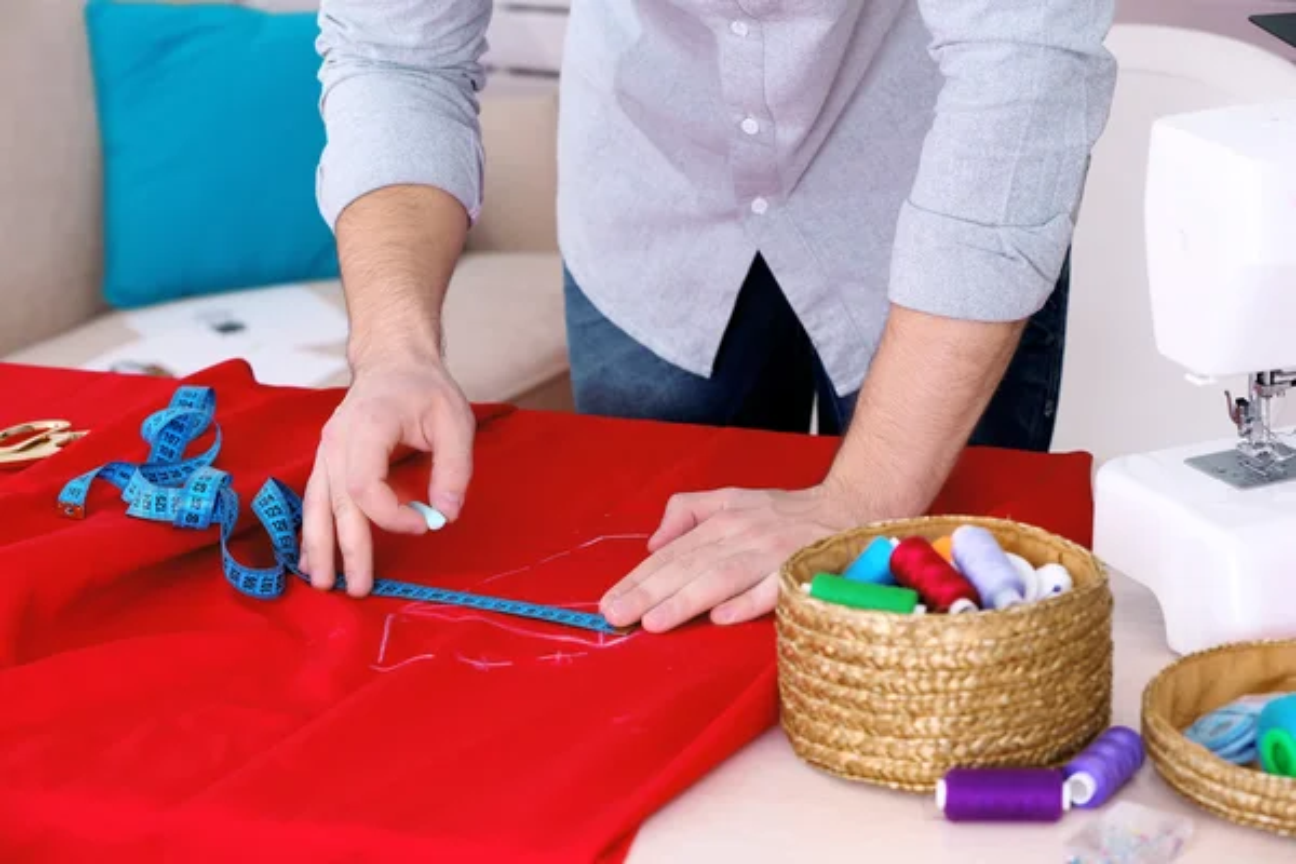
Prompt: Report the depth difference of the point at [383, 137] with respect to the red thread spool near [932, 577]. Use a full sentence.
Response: The camera's distance to the point at [383, 137] is greater than its distance to the red thread spool near [932, 577] by 54 cm.

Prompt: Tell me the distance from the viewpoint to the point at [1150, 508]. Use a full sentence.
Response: Looking through the camera, the point at [1150, 508] is about 172 cm away.

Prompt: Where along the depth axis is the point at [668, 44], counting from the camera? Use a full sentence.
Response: Seen from the camera, the point at [668, 44] lies at a depth of 220 cm.

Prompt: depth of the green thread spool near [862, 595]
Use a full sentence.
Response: The green thread spool near [862, 595] has a depth from the camera of 153 cm.

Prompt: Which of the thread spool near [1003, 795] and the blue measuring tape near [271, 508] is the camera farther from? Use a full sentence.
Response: Of the thread spool near [1003, 795] and the blue measuring tape near [271, 508], the more distant from the viewpoint is the blue measuring tape.

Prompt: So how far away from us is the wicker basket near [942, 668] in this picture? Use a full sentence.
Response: Seen from the camera, the wicker basket near [942, 668] lies at a depth of 149 cm.

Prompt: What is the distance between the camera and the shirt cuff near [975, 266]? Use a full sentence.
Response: The camera is separated from the shirt cuff near [975, 266] by 183 cm.

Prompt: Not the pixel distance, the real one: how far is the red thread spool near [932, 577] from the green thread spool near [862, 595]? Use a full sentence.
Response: Taking depth into account, the red thread spool near [932, 577] and the green thread spool near [862, 595] are 4 cm apart.

